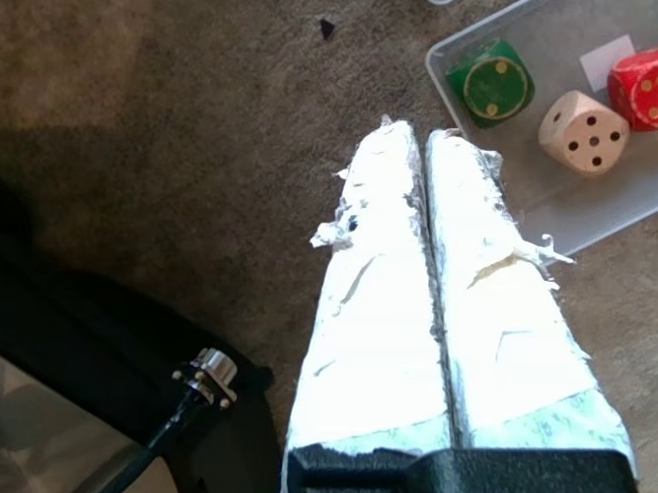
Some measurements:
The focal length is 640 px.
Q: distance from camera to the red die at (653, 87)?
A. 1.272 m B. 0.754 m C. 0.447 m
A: C
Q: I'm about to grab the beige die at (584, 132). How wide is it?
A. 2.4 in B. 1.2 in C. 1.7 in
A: A
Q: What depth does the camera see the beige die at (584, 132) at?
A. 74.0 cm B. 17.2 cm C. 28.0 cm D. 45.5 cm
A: D
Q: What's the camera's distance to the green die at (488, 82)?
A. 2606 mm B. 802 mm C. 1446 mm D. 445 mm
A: D
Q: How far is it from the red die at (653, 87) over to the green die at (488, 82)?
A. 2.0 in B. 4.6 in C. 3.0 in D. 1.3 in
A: B
